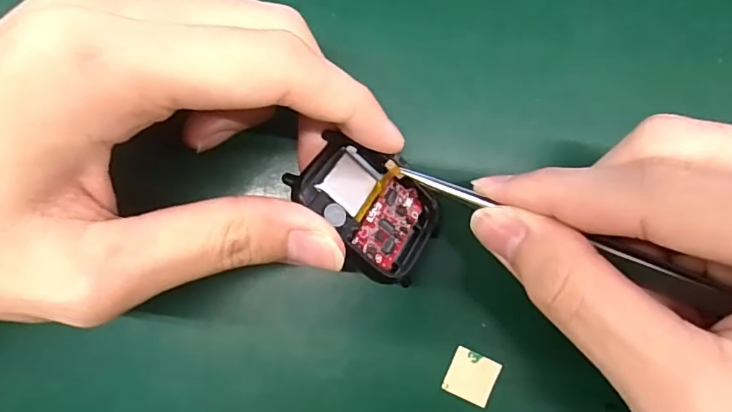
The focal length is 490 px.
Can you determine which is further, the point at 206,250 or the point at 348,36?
the point at 348,36

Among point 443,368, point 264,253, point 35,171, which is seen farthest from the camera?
point 443,368

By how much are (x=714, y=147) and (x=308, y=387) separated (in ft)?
0.444

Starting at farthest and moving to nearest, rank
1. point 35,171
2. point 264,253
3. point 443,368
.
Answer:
point 443,368, point 264,253, point 35,171

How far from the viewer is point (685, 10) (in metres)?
0.172

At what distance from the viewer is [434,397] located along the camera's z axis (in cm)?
16.4

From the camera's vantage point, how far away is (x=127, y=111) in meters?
0.108

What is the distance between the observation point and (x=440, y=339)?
166 millimetres

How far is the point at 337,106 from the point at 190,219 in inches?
1.93

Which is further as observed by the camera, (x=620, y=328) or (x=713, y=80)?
(x=713, y=80)

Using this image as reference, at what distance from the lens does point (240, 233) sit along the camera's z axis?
131mm

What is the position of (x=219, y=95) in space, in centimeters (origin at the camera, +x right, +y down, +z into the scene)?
(-3.5, -2.6, 11.7)

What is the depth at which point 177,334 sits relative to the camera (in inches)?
6.57

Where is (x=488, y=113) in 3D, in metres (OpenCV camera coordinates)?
(0.042, -0.032, 0.171)

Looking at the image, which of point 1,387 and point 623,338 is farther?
point 1,387

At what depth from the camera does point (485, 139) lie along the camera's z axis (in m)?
0.170

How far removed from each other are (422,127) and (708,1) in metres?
0.109

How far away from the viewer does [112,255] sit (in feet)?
0.394

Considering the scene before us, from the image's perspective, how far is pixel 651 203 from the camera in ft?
0.367

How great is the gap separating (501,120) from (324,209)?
7.1cm

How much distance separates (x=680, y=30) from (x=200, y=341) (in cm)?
19.6

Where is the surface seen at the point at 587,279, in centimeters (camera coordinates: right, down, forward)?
(5.5, 1.8, 12.2)
